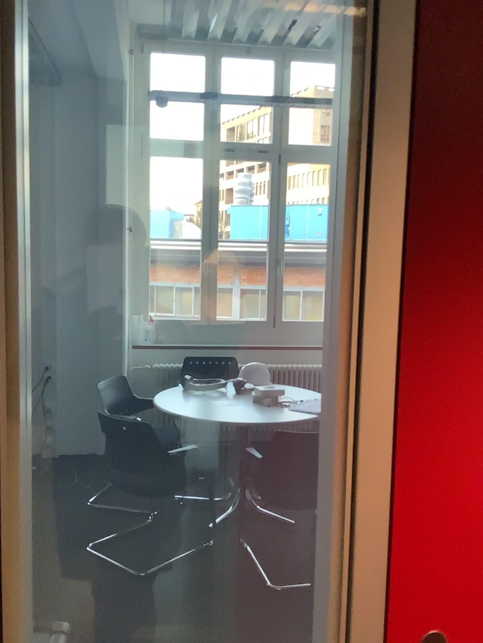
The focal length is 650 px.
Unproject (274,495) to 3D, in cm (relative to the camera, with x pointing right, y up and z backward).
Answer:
(18, -94, -354)

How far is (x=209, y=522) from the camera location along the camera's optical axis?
157 inches

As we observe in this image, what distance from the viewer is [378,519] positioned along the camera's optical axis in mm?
915

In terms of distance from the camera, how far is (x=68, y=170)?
2.26 m

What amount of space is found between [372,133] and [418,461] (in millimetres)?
454

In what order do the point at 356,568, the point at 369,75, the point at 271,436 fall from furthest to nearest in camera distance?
the point at 271,436
the point at 356,568
the point at 369,75

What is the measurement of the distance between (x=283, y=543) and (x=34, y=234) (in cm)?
236

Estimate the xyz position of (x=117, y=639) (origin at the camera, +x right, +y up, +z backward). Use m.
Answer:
(-0.53, -1.36, -2.79)

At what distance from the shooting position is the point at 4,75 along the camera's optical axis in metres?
0.79

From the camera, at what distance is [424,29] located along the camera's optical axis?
2.81 ft

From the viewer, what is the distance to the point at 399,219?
878 mm

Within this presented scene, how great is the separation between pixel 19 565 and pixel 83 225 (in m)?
1.57

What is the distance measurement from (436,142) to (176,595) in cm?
285

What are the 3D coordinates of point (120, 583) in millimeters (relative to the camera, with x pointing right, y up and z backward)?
(-606, -1320, -3261)

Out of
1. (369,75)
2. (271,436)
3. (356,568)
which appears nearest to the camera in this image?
(369,75)

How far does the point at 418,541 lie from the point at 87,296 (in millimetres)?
1174

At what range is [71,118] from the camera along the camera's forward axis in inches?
89.2

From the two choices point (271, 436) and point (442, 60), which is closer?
point (442, 60)

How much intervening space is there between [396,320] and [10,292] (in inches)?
20.2

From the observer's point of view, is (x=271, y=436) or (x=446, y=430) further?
(x=271, y=436)

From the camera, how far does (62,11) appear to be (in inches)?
136

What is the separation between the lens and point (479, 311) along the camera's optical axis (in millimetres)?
906

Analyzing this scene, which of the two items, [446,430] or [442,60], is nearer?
[442,60]
